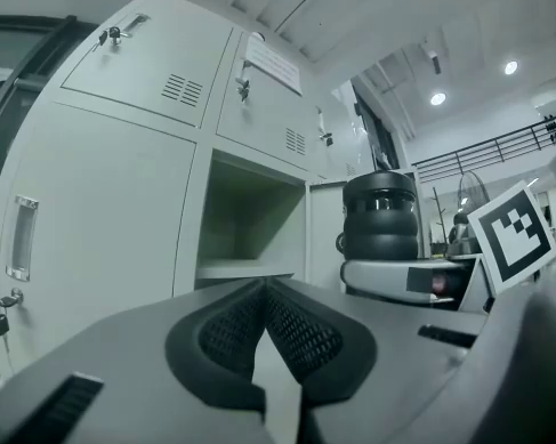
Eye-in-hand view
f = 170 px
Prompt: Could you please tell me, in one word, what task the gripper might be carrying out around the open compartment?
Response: Storing

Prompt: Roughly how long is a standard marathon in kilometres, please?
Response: A standard marathon is about 42.2 kilometres long.

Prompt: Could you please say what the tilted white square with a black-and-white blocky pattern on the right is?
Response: It is a printed fiducial marker, the kind a camera can detect and track.

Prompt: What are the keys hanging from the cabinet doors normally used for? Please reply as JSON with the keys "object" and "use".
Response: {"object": "keys", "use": "locking and unlocking the doors"}

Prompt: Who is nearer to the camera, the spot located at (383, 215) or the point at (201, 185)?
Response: The spot located at (383, 215) is closest.

